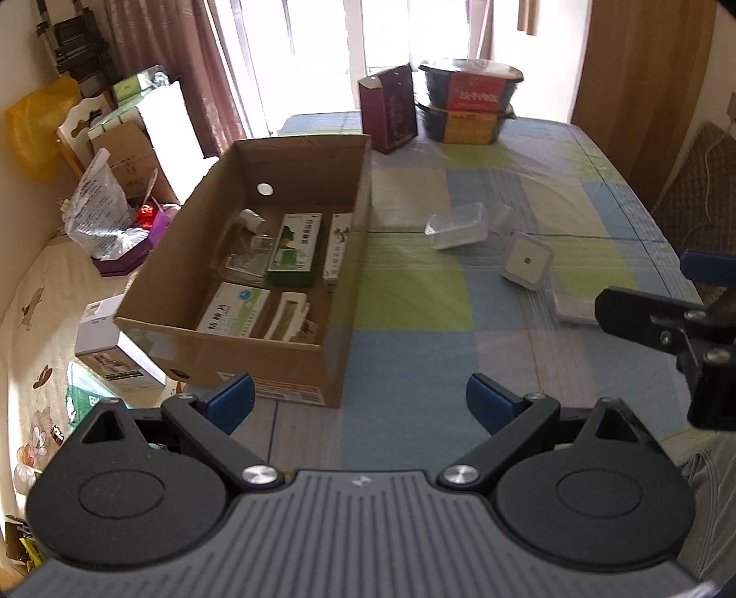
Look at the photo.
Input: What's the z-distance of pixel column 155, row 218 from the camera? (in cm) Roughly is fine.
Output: 92
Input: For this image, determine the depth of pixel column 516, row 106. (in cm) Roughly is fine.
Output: 108
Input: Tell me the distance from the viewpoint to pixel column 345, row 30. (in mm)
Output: 1348
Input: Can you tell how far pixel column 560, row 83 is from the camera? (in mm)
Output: 725
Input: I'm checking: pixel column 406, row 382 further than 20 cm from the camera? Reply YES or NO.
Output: YES
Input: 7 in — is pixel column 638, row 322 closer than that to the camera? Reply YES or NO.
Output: YES
